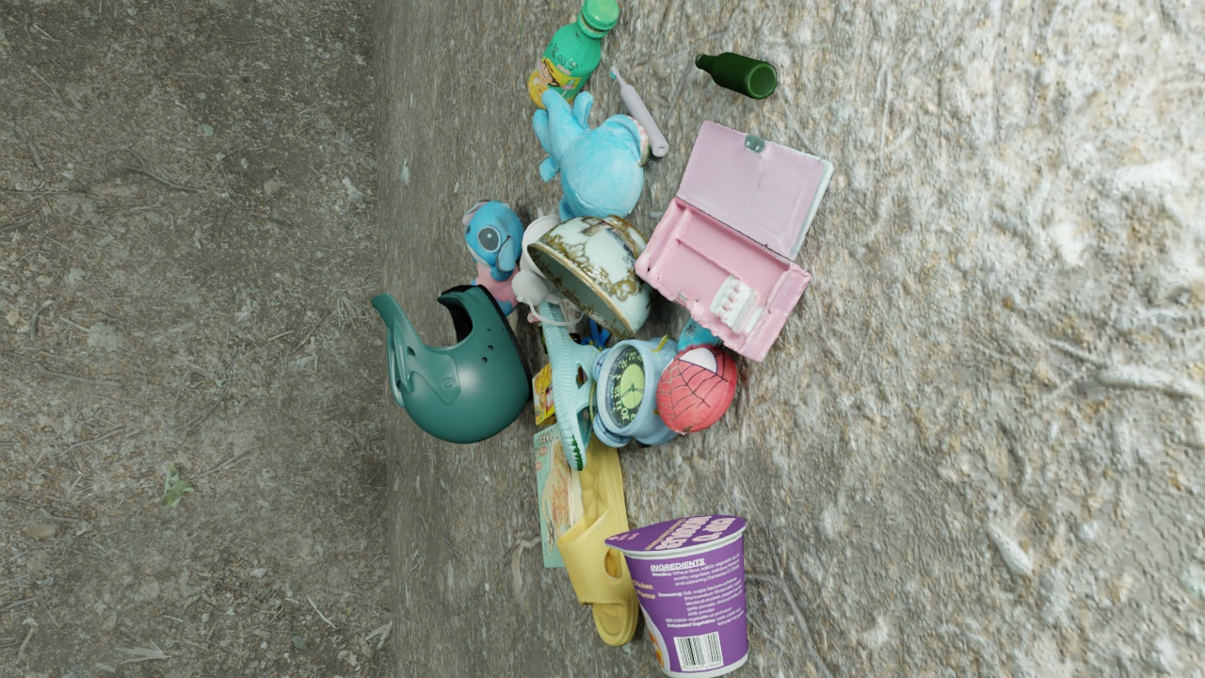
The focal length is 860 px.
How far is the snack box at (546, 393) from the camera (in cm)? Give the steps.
Edge pixels: (579, 371), (538, 426)
True span across the line of sight ≈ 10.0 cm
Span in pixels = √((579 − 538)² + (426 − 371)²) = 69 px
Depth = focal length × true span / span in pixels = 860 × 10.0 / 69 = 124.6 cm
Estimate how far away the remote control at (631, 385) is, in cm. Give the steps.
Edge pixels: (632, 346), (626, 424)
True span across the line of sight ≈ 9.2 cm
Span in pixels = √((632 − 626)² + (424 − 346)²) = 78 px
Depth = focal length × true span / span in pixels = 860 × 9.2 / 78 = 101.4 cm
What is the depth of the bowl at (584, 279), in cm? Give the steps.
Edge pixels: (538, 238), (643, 324)
True span across the line of sight ≈ 15.3 cm
Span in pixels = √((643 − 538)² + (324 − 238)²) = 136 px
Depth = focal length × true span / span in pixels = 860 × 15.3 / 136 = 96.8 cm
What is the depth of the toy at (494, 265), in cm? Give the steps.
Edge pixels: (491, 200), (505, 316)
True span across the line of sight ≈ 19.5 cm
Span in pixels = √((505 − 491)² + (316 − 200)²) = 117 px
Depth = focal length × true span / span in pixels = 860 × 19.5 / 117 = 143.3 cm
